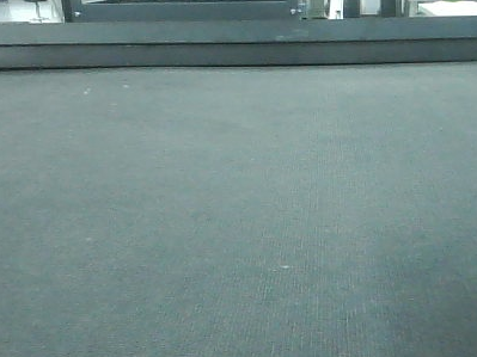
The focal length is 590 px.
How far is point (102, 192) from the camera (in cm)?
51.8
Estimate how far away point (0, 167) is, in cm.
58.1
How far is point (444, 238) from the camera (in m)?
0.418
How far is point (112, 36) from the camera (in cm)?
106.9
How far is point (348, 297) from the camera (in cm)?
35.1
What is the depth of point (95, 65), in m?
1.103
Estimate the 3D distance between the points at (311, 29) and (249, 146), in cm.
48.5
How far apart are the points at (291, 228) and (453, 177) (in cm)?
17.7
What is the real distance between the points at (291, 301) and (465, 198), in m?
0.209
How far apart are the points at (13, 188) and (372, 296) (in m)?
0.371
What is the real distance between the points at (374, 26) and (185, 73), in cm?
34.4
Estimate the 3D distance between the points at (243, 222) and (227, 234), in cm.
2.5
